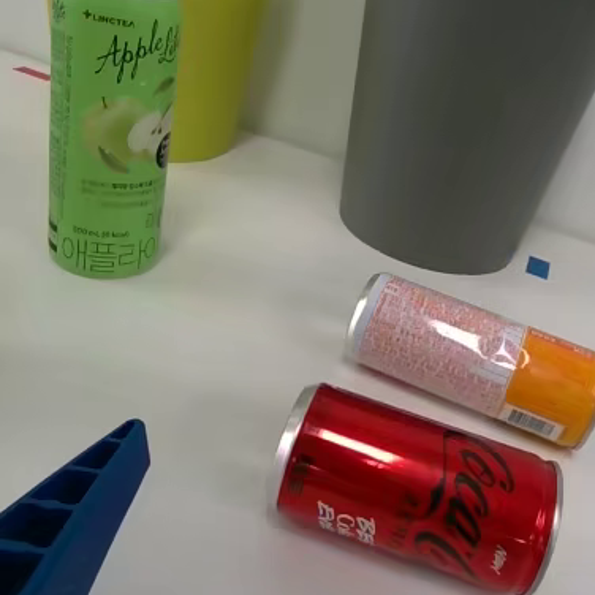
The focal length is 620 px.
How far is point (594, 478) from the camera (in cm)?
31.5
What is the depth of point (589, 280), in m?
0.531
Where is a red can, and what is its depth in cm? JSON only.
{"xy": [418, 488], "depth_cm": 22.3}
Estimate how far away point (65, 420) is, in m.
0.269
